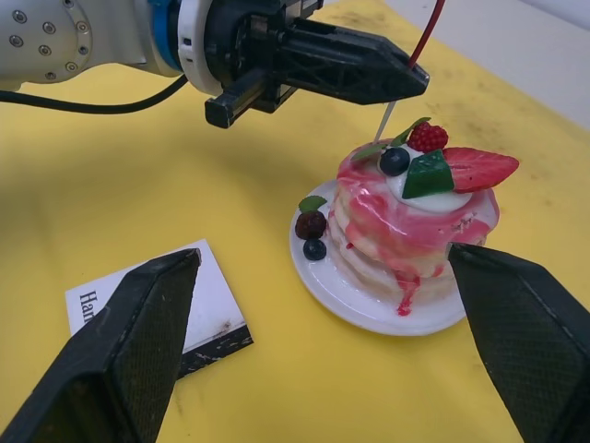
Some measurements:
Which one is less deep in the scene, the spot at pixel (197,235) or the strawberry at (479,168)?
The strawberry at (479,168).
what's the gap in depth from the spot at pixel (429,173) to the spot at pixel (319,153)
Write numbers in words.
Thirteen centimetres.
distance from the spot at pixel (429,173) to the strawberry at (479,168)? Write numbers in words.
Three centimetres.
